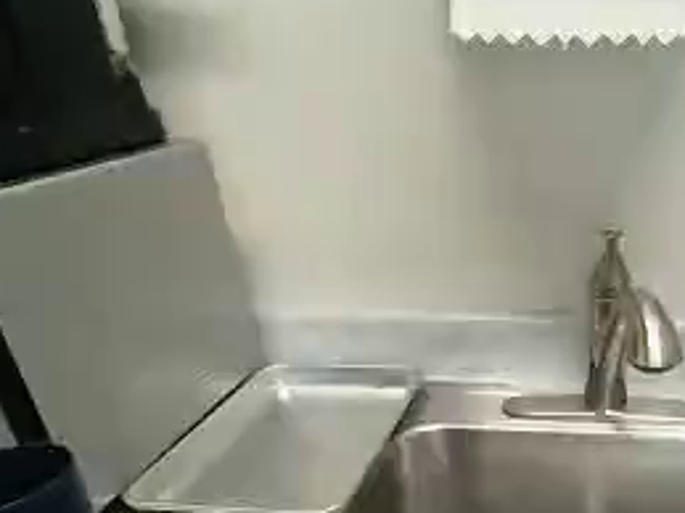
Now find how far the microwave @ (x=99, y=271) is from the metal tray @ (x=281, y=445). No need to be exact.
~10 in

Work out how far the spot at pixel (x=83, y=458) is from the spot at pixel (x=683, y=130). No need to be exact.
approx 28 in

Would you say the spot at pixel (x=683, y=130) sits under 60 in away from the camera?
Yes.

